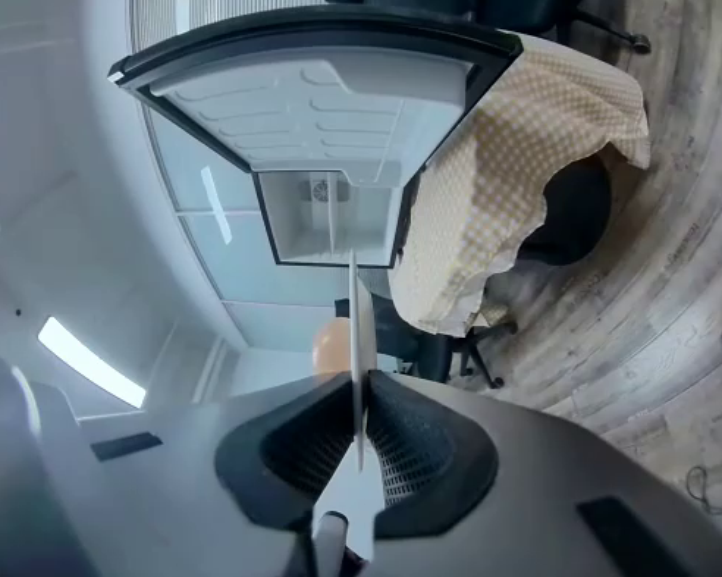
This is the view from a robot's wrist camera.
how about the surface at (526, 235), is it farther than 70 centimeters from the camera no
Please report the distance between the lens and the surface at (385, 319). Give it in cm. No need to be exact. Roughly 165 centimeters.
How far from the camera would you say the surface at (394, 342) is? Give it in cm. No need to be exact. Around 166 centimeters.
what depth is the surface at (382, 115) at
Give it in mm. Close to 277 millimeters.
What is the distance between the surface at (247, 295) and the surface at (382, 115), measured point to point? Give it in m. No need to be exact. About 2.33 meters apart.
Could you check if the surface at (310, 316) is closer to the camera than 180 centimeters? no
